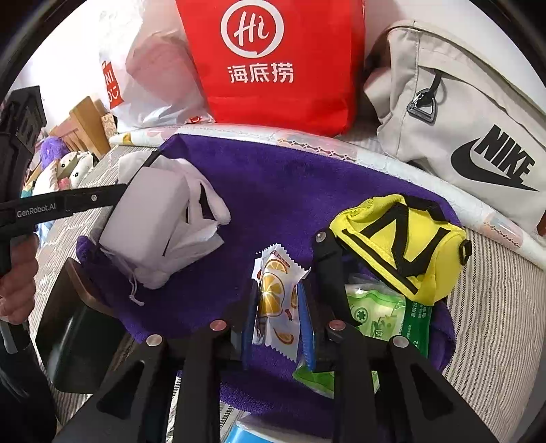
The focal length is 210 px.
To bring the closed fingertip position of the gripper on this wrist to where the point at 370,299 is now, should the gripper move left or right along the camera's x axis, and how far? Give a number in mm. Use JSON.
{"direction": "right", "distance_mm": 58}

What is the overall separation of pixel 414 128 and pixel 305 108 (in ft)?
0.437

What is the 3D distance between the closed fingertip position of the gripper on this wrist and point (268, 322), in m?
0.030

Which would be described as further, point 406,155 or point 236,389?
point 406,155

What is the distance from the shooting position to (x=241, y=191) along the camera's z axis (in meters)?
0.216

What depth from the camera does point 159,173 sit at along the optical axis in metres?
0.153

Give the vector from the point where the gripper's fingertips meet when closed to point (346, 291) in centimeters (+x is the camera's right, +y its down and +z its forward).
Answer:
(4.5, 0.3, 0.0)

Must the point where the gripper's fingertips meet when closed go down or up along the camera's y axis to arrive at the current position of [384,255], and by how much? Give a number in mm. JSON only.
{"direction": "up", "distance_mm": 20}

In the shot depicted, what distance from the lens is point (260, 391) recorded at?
10.4 centimetres

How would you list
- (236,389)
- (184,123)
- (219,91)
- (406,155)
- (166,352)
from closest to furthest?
(166,352)
(236,389)
(406,155)
(219,91)
(184,123)

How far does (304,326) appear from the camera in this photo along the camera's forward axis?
0.085 meters

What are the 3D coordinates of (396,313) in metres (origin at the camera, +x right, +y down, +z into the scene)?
(0.073, 0.050, 0.107)

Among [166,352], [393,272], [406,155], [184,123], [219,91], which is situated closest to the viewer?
[166,352]

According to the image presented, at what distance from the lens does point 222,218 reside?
18.6 centimetres

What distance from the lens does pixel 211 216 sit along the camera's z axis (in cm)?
19.2

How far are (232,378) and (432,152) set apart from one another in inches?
10.53

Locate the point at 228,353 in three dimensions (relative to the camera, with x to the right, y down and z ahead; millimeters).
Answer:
(-18, 45, 66)

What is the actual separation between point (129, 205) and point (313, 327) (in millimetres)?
157

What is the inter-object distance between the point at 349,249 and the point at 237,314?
0.103 meters

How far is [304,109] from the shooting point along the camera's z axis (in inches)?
9.07

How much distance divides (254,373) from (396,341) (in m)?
0.101

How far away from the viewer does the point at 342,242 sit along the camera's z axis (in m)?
0.160

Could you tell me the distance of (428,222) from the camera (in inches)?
5.31

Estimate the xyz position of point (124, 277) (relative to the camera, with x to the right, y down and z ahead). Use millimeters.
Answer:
(-156, 46, 168)

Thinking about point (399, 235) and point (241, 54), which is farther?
point (241, 54)

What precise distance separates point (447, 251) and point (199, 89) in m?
0.399

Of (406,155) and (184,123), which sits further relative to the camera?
(184,123)
